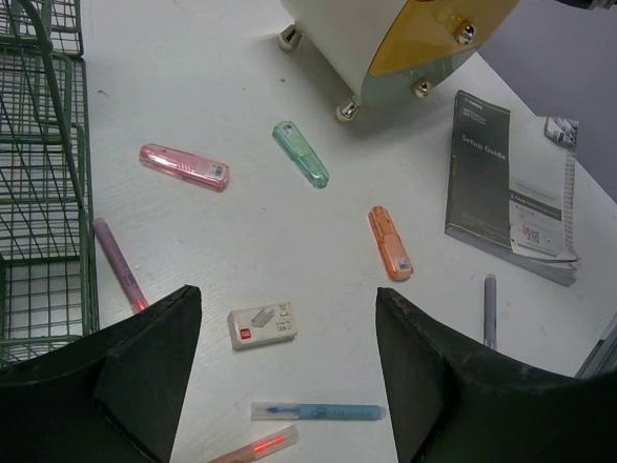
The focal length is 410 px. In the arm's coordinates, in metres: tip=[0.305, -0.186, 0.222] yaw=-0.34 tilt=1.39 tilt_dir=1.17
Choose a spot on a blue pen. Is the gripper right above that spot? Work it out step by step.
Blue pen: at (261, 409)
Where the gripper would land: (201, 391)
Error right in the image ≈ 0.048 m
Error up in the image ≈ -0.011 m
Image right, in the arm's axes = (cos(yaw), sin(yaw)) = (cos(-0.34), sin(-0.34)) = (0.943, -0.333)
Image up, in the arm's axes = (-sin(yaw), cos(yaw)) = (0.333, 0.943)
Move = error right × image right + error up × image up = 0.048 × (0.943, -0.333) + (-0.011) × (0.333, 0.943) = (0.042, -0.026) m
Target = tip + move = (0.305, -0.186) + (0.042, -0.026) = (0.347, -0.212) m
Length of the move = √(0.042² + (-0.026)²) = 0.049 m
Lined up (within 0.02 m)? 0.049 ≥ 0.02, so no
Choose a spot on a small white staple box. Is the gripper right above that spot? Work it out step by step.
Small white staple box: at (261, 325)
Where the gripper would land: (201, 391)
Error right in the image ≈ 0.041 m
Error up in the image ≈ 0.055 m
Image right, in the arm's axes = (cos(yaw), sin(yaw)) = (cos(-0.34), sin(-0.34)) = (0.943, -0.333)
Image up, in the arm's axes = (-sin(yaw), cos(yaw)) = (0.333, 0.943)
Move = error right × image right + error up × image up = 0.041 × (0.943, -0.333) + 0.055 × (0.333, 0.943) = (0.057, 0.038) m
Target = tip + move = (0.305, -0.186) + (0.057, 0.038) = (0.362, -0.148) m
Length of the move = √(0.057² + 0.038²) = 0.069 m
Lined up (within 0.02 m)? 0.069 ≥ 0.02, so no
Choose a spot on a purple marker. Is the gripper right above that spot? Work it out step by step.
Purple marker: at (114, 254)
Where the gripper would land: (201, 391)
Error right in the image ≈ -0.086 m
Error up in the image ≈ 0.102 m
Image right, in the arm's axes = (cos(yaw), sin(yaw)) = (cos(-0.34), sin(-0.34)) = (0.943, -0.333)
Image up, in the arm's axes = (-sin(yaw), cos(yaw)) = (0.333, 0.943)
Move = error right × image right + error up × image up = -0.086 × (0.943, -0.333) + 0.102 × (0.333, 0.943) = (-0.047, 0.125) m
Target = tip + move = (0.305, -0.186) + (-0.047, 0.125) = (0.258, -0.061) m
Length of the move = √((-0.047)² + 0.125²) = 0.134 m
Lined up (within 0.02 m)? 0.134 ≥ 0.02, so no
